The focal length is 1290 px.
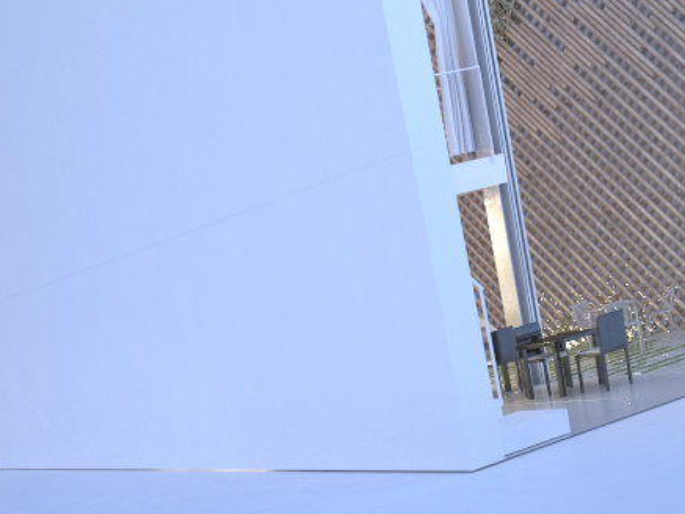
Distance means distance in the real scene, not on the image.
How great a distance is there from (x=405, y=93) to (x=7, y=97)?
15.1ft

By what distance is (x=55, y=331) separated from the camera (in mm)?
10252

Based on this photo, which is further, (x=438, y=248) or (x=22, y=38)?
(x=22, y=38)

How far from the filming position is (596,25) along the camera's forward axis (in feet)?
33.8

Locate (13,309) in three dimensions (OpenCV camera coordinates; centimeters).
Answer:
(-264, 40, 1094)

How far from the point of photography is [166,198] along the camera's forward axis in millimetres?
8158

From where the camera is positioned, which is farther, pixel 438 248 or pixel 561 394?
pixel 561 394

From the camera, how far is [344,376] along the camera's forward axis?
6.88 metres

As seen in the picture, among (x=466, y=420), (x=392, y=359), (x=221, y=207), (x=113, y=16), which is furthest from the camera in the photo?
(x=113, y=16)

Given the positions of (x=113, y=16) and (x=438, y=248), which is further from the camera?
(x=113, y=16)

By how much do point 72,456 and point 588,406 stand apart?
4952 mm

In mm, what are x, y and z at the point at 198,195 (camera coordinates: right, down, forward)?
(-801, -308, 7820)

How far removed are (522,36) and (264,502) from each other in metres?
5.24

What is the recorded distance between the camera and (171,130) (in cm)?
793

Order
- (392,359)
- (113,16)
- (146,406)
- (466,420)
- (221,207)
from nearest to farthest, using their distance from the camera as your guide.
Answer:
(466,420) → (392,359) → (221,207) → (113,16) → (146,406)

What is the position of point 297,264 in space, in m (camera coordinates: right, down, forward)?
(-0.23, 0.04, 7.06)

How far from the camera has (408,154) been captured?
20.0 feet

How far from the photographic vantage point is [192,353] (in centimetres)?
833

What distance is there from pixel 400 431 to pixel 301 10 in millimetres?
1884

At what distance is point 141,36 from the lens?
26.2 feet

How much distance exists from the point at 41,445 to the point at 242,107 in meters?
5.01

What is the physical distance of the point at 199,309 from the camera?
811 centimetres

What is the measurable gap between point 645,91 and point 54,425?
507 centimetres
